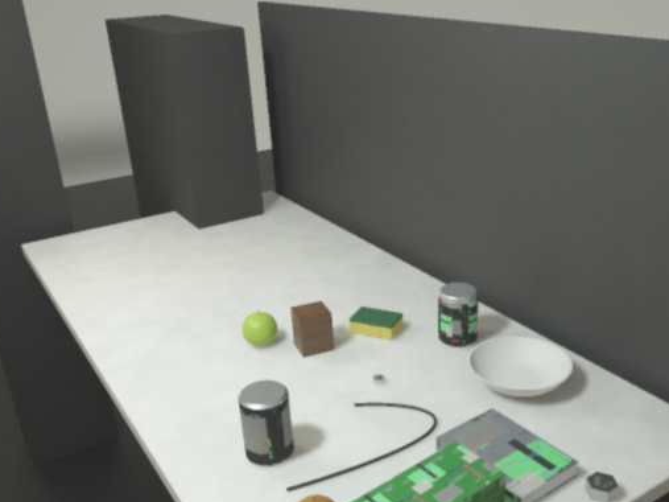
Query: Can you tell how much farther the camera is from pixel (418, 404) than from the nut at (602, 488), in metres?
Result: Approximately 0.25m.
Query: Can you tell how far the block at (312, 328) is from the camera, in metres?
Result: Approximately 1.37m.
Query: In terms of distance to the camera, which is greater: pixel (153, 497) or the can at (265, 423)?
Result: Pixel (153, 497).
